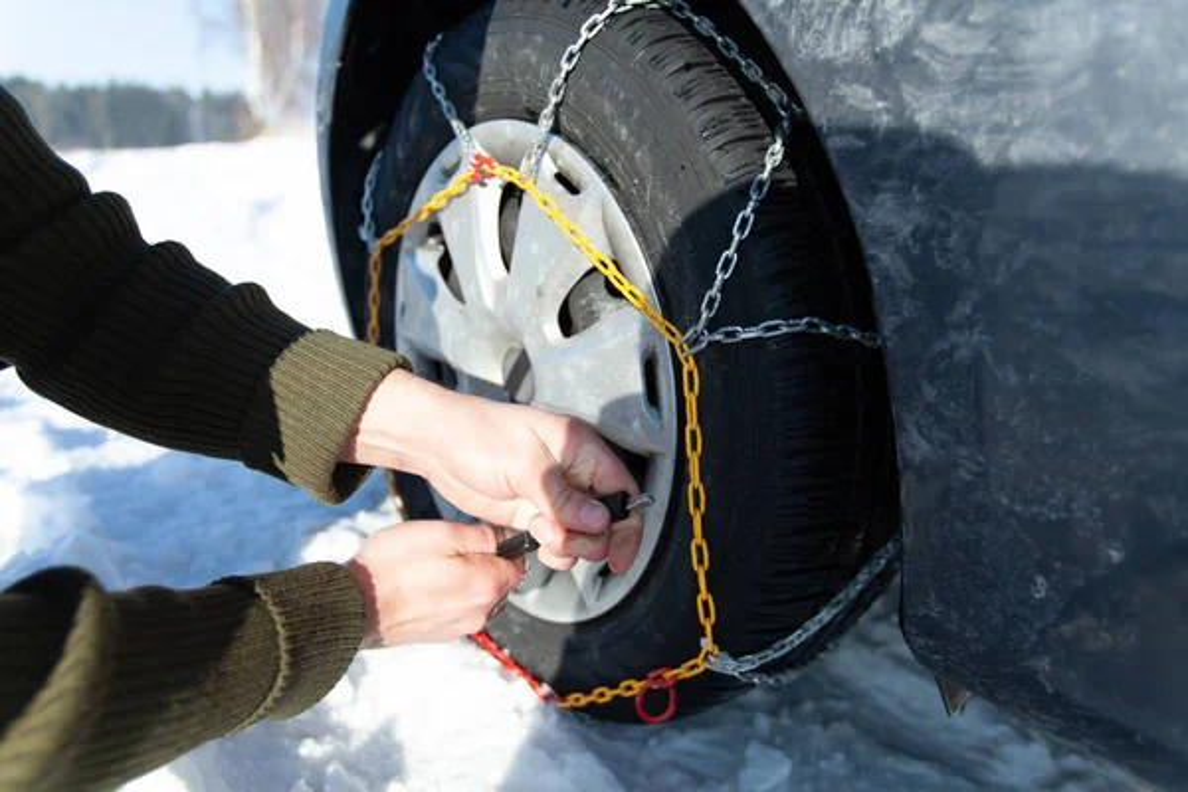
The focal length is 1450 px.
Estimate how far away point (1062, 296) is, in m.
0.758
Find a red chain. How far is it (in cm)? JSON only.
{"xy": [513, 666], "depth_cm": 116.8}
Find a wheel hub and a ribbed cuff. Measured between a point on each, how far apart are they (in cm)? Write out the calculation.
Wheel hub: at (543, 331), depth ≈ 108.6 cm
Ribbed cuff: at (315, 412), depth ≈ 97.4 cm
Gap across the image ≈ 16.1 cm
Depth gap = 108.6 − 97.4 = 11.2 cm
Straight-line distance = √(gap across the image² + depth gap²) = √(16.1² + 11.2²) = 19.6 cm
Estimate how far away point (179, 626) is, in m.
0.787
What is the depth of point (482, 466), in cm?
99.3
